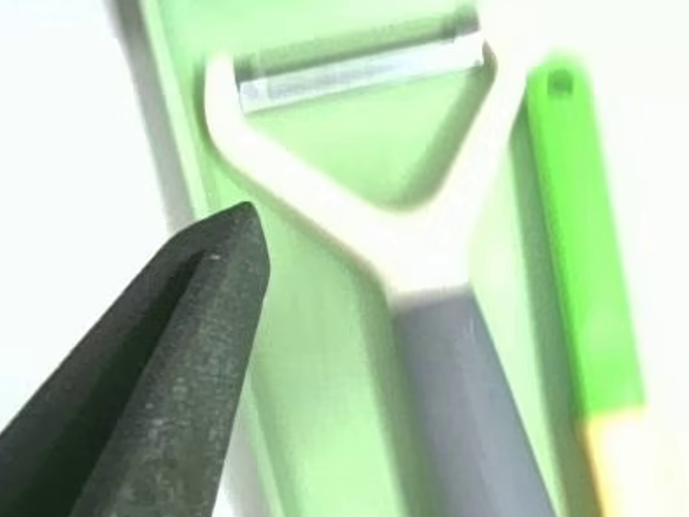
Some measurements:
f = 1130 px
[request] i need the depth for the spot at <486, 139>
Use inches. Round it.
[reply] ~9 in
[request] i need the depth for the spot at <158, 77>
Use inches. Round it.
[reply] ~10 in
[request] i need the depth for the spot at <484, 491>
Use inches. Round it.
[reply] ~9 in
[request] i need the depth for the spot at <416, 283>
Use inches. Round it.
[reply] ~9 in
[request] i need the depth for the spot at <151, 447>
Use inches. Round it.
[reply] ~4 in
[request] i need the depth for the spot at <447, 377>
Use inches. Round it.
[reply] ~9 in
